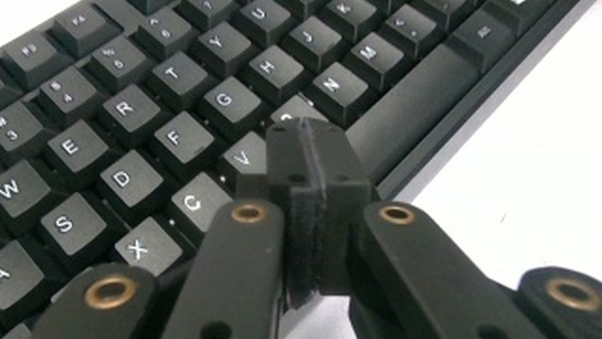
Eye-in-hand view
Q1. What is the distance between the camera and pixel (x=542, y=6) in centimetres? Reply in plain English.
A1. Estimated at 16.0 cm.

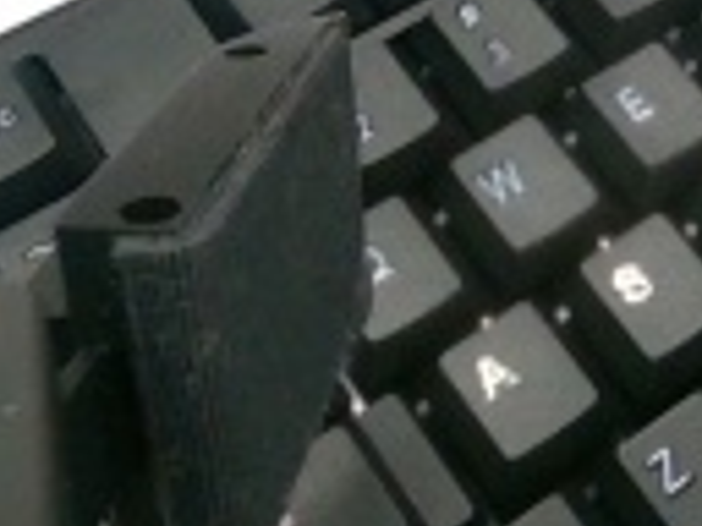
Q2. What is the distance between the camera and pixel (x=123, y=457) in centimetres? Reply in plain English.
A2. Estimated at 8.2 cm.

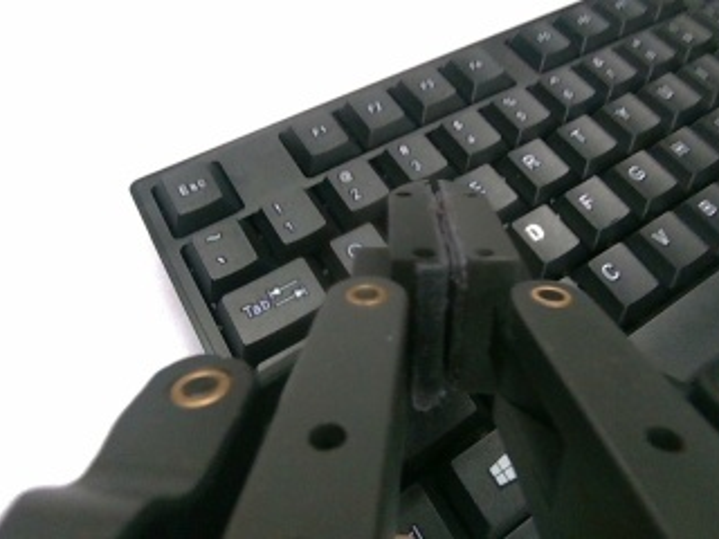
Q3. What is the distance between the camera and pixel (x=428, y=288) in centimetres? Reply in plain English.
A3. Estimated at 8.2 cm.

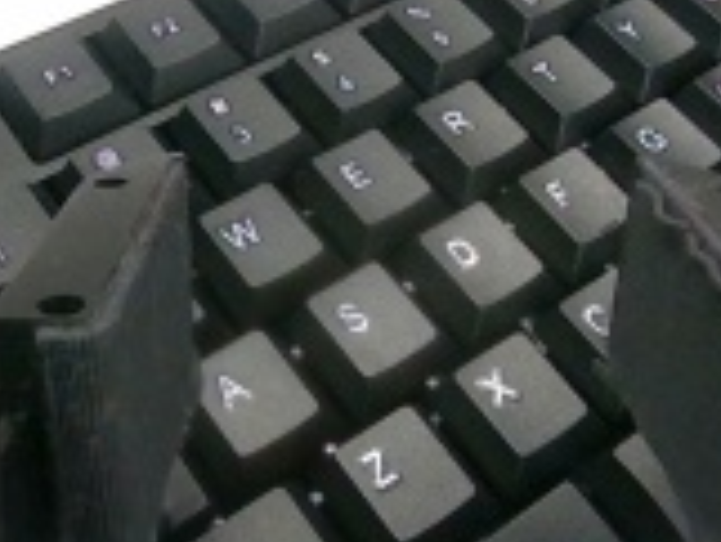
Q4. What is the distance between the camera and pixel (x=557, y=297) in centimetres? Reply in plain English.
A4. Estimated at 13.9 cm.

